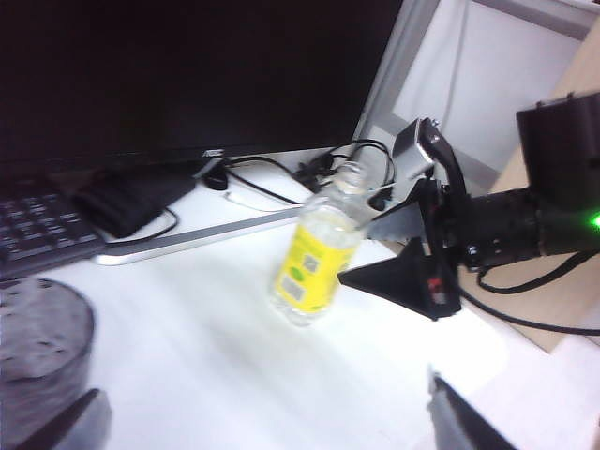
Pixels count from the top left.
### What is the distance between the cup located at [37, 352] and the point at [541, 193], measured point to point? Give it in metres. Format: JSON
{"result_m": 0.364}

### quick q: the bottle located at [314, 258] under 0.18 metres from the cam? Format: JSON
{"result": false}

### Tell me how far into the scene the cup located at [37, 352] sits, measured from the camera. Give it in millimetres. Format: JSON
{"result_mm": 291}

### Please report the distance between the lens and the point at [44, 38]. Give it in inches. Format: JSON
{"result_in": 12.2}

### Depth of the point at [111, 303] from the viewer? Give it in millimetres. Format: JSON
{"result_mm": 380}

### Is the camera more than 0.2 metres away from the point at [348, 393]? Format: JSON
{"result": true}

